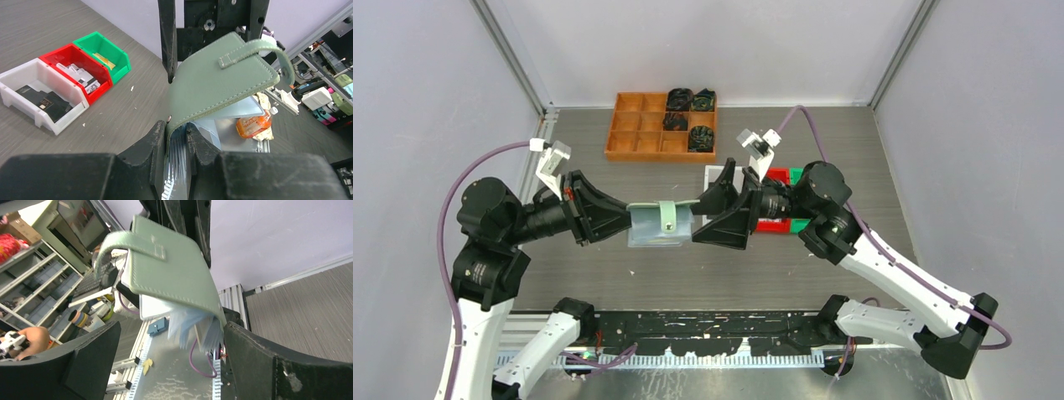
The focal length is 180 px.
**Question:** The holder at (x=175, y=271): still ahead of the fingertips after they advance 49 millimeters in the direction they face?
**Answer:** No.

